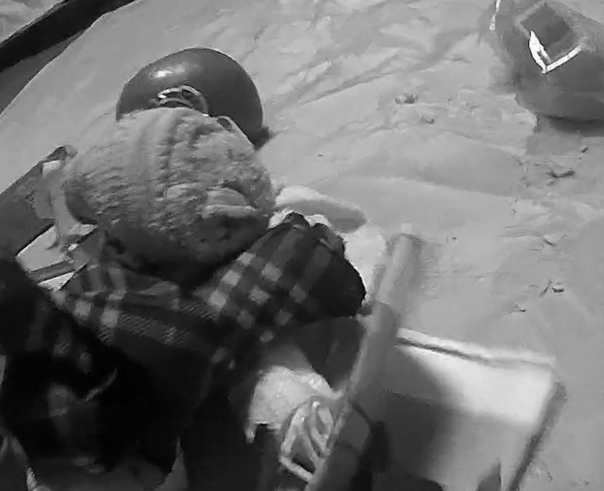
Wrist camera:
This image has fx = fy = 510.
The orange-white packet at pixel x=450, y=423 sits 4.4 inches from the camera.
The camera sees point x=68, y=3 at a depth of 54.2 inches.
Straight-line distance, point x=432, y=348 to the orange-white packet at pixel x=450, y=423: 0.9 inches.
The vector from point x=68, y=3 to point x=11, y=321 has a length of 66.0 inches.
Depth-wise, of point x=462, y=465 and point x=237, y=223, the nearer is point x=462, y=465.
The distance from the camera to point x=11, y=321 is 3.5 inches.
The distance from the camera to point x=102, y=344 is 4.0 inches.
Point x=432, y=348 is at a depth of 5.1 inches.
